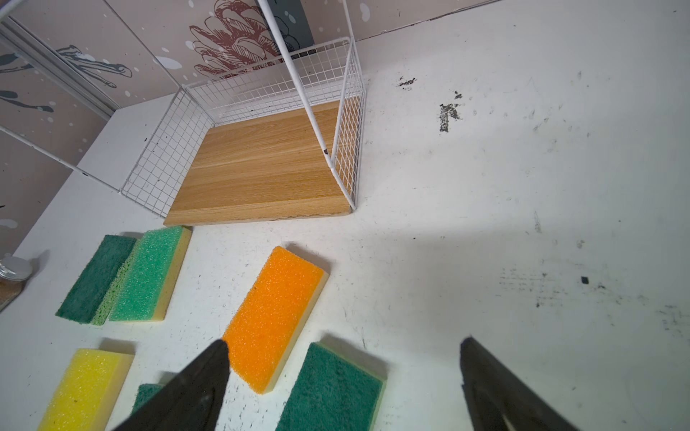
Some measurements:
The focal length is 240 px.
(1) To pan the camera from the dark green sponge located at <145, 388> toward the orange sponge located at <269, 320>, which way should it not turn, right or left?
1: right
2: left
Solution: 2
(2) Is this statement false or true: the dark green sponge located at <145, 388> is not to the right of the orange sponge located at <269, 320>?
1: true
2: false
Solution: 1
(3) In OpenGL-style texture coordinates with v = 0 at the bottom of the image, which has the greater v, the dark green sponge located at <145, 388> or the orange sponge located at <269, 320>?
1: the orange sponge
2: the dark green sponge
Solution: 1
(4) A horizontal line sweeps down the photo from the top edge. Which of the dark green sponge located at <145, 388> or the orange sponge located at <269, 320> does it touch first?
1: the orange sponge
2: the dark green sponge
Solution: 1
